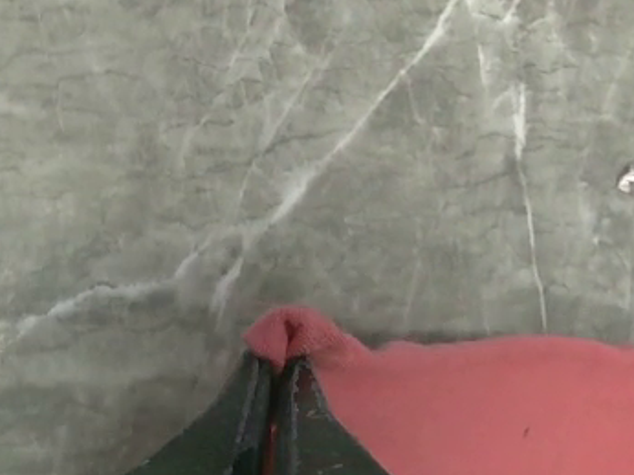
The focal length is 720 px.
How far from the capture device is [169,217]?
0.246m

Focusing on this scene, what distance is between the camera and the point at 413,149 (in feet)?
0.933

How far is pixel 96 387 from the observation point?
0.231m

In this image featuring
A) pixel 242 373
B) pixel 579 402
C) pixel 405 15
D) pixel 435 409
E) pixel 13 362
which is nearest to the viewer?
pixel 242 373

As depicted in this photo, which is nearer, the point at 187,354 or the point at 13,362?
the point at 13,362

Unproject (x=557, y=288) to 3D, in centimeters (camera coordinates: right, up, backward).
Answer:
(10.2, -2.2, -30.3)

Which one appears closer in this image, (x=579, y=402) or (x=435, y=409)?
(x=435, y=409)

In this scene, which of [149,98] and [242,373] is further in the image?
[149,98]

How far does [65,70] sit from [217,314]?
95mm

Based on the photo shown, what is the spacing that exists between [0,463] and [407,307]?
152 millimetres

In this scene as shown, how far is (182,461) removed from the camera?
87mm

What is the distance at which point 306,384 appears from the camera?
0.121m

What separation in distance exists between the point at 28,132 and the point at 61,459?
0.346 ft

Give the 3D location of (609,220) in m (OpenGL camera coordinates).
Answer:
(0.129, 0.007, -0.317)

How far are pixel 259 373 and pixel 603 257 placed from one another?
232 mm

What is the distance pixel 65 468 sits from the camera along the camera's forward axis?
225 millimetres

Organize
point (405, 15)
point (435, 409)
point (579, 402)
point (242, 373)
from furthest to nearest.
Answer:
point (405, 15), point (579, 402), point (435, 409), point (242, 373)

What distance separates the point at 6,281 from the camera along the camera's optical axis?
0.738 ft

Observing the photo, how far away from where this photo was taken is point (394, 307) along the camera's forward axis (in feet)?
0.899

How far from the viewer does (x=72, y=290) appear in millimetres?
232

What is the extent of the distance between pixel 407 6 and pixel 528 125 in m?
0.071

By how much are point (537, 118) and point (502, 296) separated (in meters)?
0.078

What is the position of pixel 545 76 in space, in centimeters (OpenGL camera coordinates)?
(9.8, 6.9, -31.2)
